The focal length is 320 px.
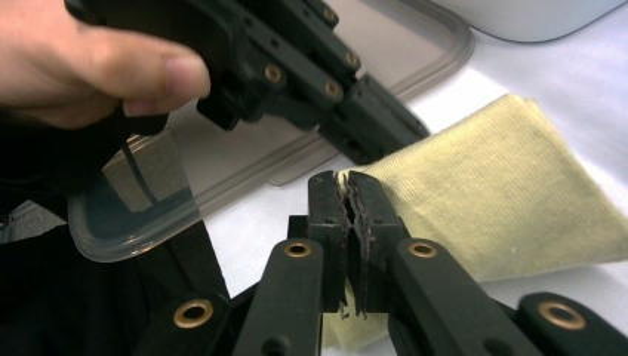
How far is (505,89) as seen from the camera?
15.3 centimetres

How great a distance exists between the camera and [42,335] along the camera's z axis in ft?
0.73

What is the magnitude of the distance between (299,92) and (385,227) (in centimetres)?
5.9

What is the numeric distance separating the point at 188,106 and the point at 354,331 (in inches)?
6.70

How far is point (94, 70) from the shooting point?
0.283 feet

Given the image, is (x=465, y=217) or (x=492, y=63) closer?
(x=465, y=217)

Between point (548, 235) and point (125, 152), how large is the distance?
0.670ft

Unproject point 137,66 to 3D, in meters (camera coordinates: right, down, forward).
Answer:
(-0.046, -0.029, 0.084)

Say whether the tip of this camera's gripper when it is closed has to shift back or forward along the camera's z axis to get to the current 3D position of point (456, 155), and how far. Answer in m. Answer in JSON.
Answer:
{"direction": "back", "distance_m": 0.019}

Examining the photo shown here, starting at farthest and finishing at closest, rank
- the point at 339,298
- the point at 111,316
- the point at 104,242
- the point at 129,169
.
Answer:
the point at 111,316 > the point at 129,169 > the point at 104,242 > the point at 339,298

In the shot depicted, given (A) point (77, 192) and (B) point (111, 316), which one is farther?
(B) point (111, 316)

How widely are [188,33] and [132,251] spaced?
10.5 cm

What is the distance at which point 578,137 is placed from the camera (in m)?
0.13

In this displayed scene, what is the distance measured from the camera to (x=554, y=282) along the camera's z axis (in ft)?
0.34

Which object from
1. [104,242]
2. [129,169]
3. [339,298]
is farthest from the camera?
[129,169]

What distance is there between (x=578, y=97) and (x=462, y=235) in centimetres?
11.2

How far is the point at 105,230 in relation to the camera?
0.507ft

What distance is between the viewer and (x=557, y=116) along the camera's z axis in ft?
0.45

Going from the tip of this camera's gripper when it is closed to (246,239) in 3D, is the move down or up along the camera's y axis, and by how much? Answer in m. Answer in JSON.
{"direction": "down", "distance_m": 0.020}

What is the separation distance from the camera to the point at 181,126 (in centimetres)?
19.0

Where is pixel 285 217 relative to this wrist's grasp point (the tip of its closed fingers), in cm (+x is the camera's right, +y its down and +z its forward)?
(-2.1, 1.1, 2.8)

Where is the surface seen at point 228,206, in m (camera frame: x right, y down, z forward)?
(-0.040, 0.014, 0.151)

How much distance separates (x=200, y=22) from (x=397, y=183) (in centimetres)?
7.1

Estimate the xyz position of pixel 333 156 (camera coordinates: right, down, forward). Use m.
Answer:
(0.010, -0.010, 0.152)

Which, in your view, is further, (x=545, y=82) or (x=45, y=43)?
(x=545, y=82)

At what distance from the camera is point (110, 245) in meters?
0.15

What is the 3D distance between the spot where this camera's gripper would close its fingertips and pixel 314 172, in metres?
0.04
